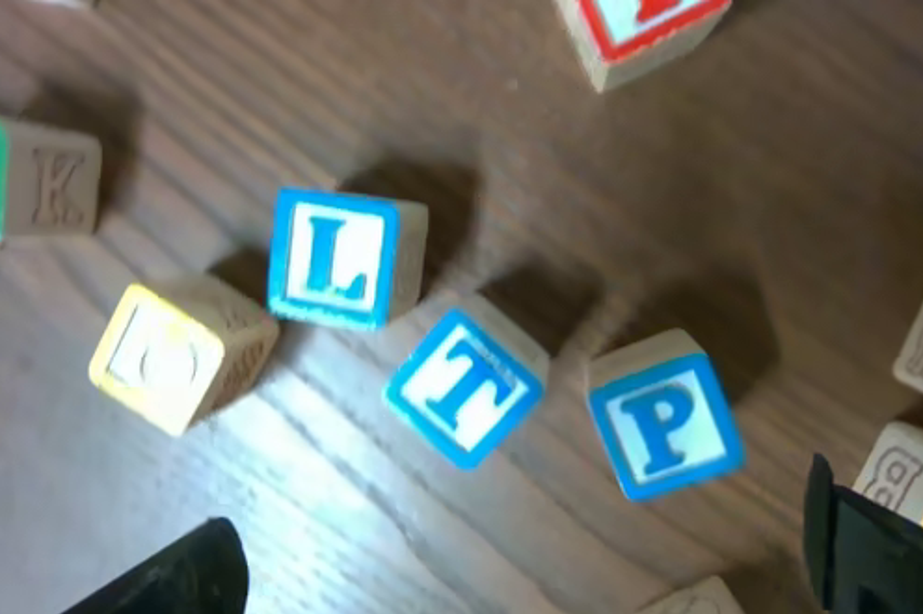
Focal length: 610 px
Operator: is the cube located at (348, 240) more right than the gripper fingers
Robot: No
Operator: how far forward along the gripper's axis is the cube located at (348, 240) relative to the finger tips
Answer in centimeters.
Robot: Around 6.4 cm
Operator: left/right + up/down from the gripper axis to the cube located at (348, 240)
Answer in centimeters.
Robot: 3.8 cm left and 3.2 cm up
